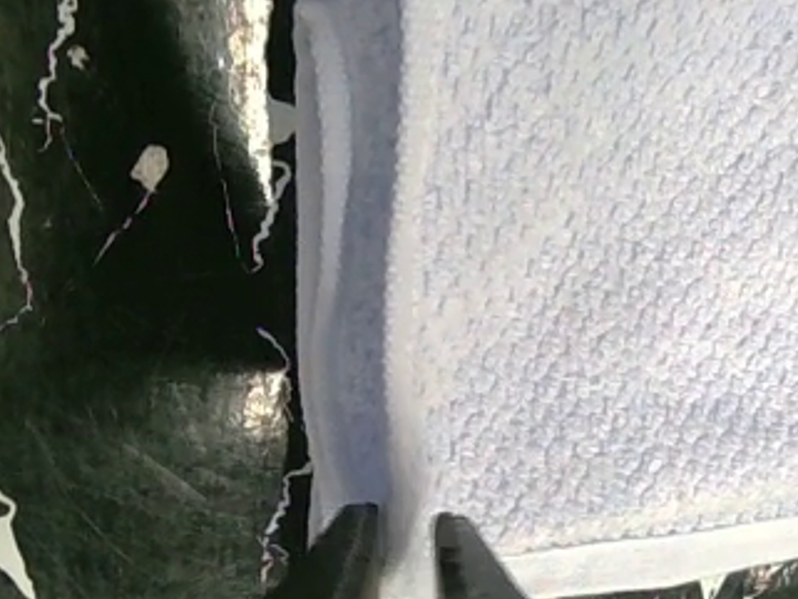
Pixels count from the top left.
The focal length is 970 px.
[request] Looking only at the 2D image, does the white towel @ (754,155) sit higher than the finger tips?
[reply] Yes
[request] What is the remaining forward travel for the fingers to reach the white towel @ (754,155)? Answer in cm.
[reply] Roughly 5.4 centimeters
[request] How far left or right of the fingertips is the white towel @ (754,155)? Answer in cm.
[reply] 5.7 centimeters right
